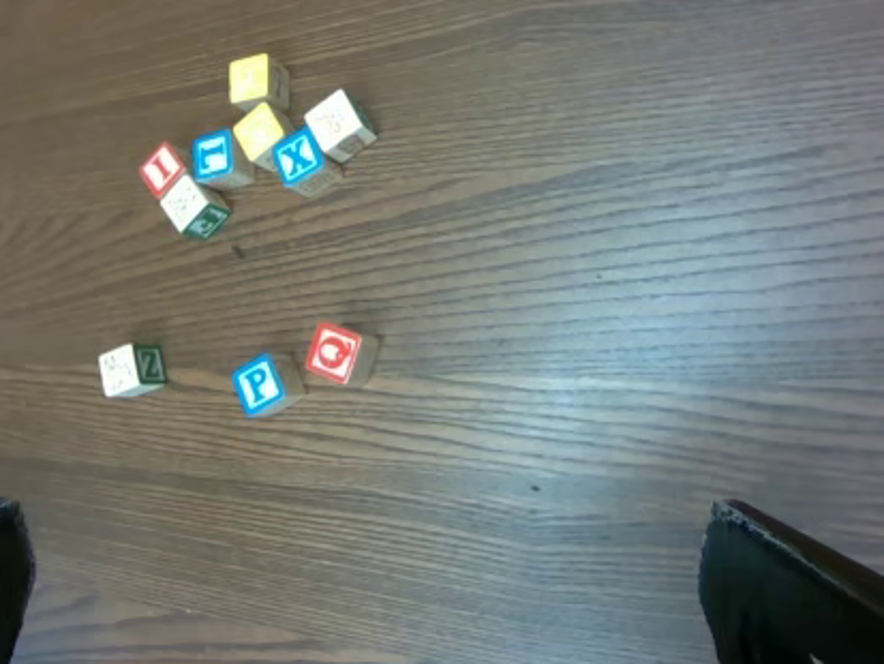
To swap the block at (x=270, y=390) and the cube at (x=133, y=363), which way should someone at the camera slide the block at (x=270, y=390), left or right? Answer in JSON. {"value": "left"}
Suppose a detector swapped the horizontal pixel positions of the block at (x=270, y=390) and the cube at (x=133, y=363), with x growing rightward. Would the x-value it gives the cube at (x=133, y=363) be too small or too large? Answer in JSON. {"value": "too large"}
